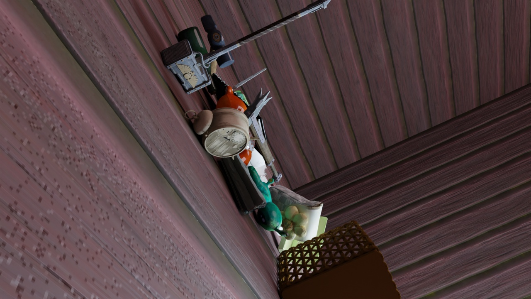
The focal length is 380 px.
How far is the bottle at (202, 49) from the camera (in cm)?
98.3
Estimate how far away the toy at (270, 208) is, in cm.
91.7
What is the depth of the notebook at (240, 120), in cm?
102.2
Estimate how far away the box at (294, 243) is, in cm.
110.2
